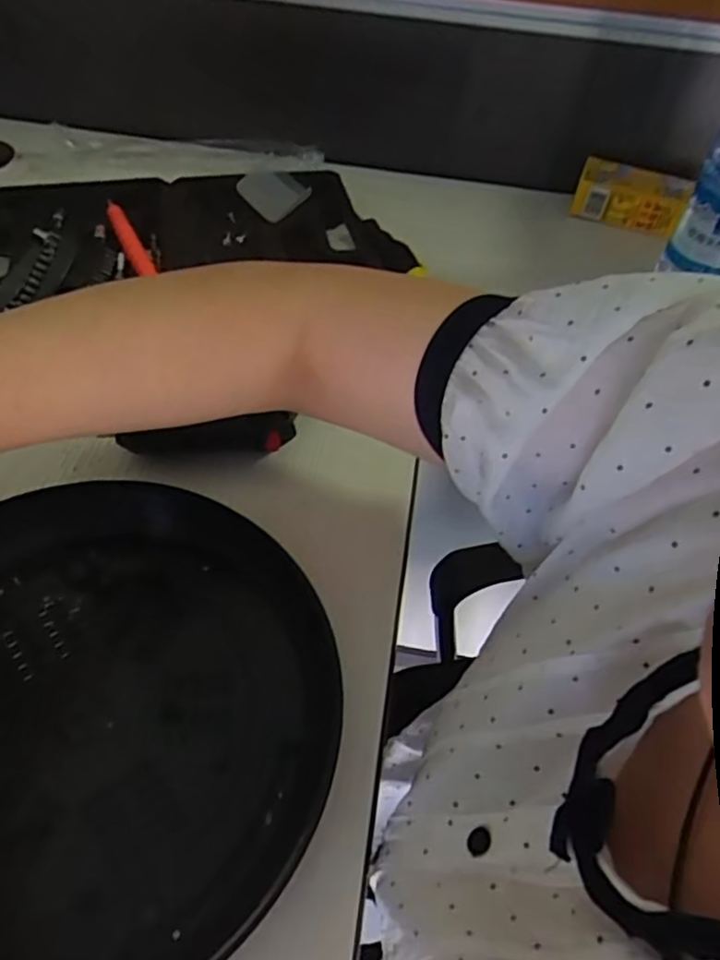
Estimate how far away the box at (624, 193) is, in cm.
65.5
